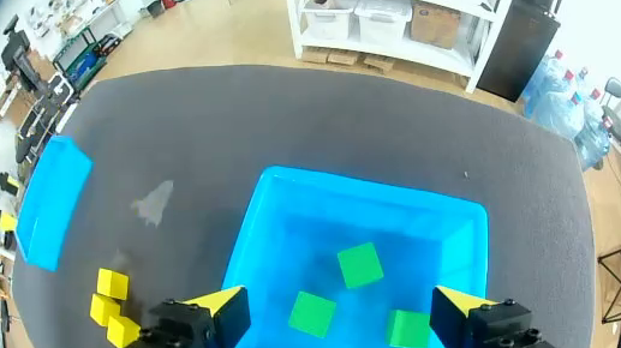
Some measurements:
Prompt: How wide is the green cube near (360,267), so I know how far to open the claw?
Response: 2.8 cm

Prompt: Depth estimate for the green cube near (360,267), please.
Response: 18.6 cm

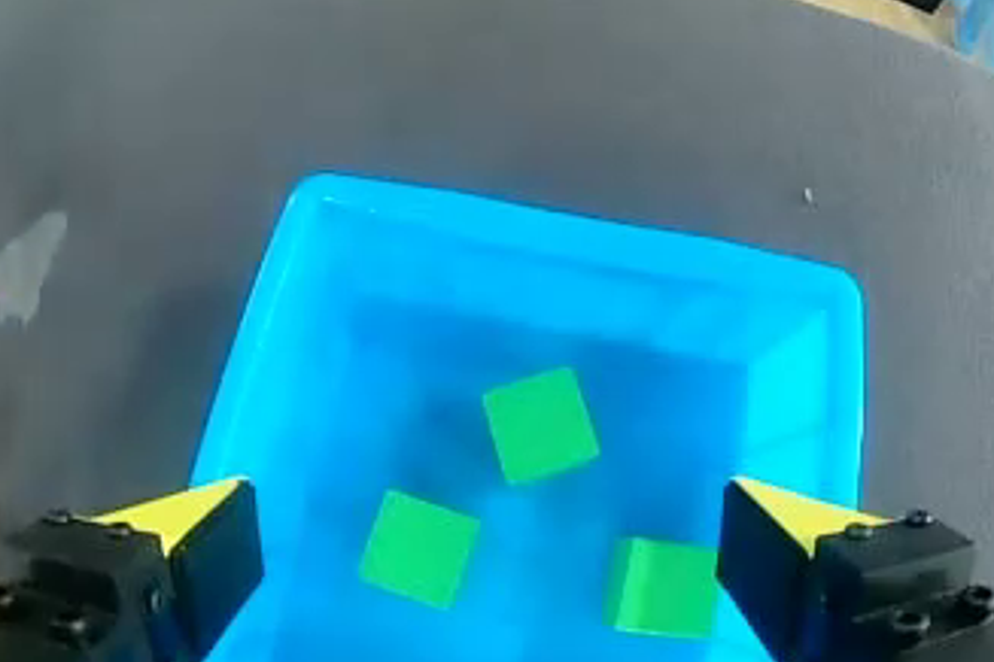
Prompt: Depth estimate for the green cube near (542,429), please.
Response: 18.6 cm

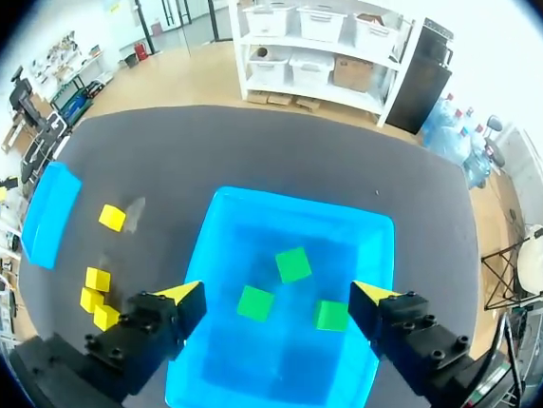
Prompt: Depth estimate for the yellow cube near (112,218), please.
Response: 21.7 cm

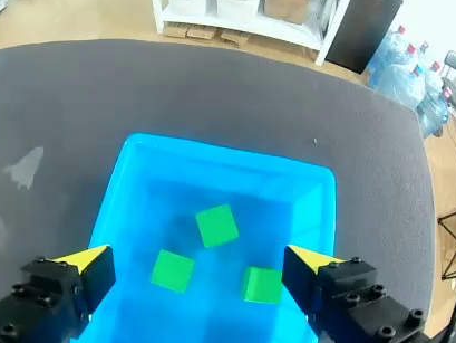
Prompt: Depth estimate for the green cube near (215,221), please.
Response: 18.8 cm

